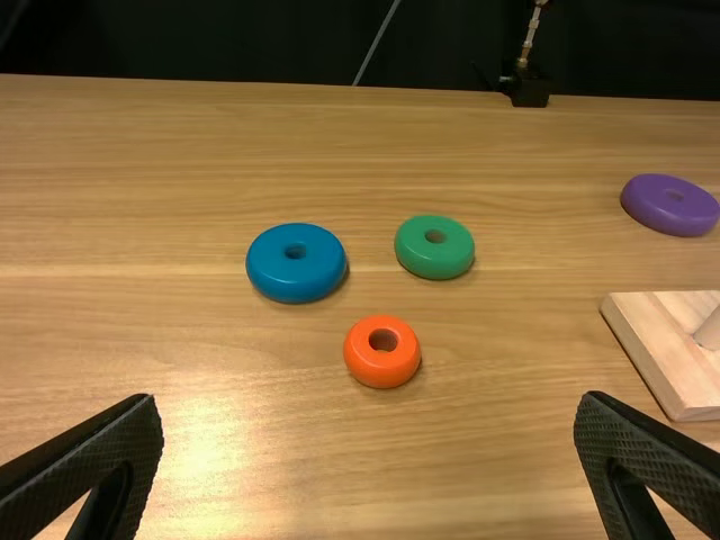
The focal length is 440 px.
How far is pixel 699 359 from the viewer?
24.8 centimetres

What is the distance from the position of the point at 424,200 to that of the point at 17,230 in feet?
1.041

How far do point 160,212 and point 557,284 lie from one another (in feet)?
1.011

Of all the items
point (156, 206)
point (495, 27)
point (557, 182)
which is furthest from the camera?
point (495, 27)

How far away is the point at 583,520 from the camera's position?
0.199 m

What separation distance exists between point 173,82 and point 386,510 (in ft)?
1.791

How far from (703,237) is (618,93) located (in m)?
0.437

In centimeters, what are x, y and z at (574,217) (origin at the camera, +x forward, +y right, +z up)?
(38.2, 18.4, 4.4)

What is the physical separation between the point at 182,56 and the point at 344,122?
10.90 inches

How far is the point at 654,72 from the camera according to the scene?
68.7 cm

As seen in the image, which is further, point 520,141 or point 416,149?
point 520,141

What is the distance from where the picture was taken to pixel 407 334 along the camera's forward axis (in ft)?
0.812

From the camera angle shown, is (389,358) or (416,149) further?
(416,149)

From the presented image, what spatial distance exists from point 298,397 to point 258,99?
40.3cm

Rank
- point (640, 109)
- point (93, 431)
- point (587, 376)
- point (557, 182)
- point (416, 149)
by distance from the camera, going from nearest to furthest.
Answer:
1. point (93, 431)
2. point (587, 376)
3. point (557, 182)
4. point (416, 149)
5. point (640, 109)

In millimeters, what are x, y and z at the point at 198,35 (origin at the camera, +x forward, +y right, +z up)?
(581, -220, 310)

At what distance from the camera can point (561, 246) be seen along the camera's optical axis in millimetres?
351

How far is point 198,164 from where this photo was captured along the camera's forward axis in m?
0.404

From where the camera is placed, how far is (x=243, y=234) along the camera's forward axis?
335mm

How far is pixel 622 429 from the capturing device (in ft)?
0.230

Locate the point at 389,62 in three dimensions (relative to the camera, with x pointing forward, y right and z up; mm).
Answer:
(654, 39, 307)

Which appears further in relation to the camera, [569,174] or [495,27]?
[495,27]

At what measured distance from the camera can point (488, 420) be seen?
0.233m
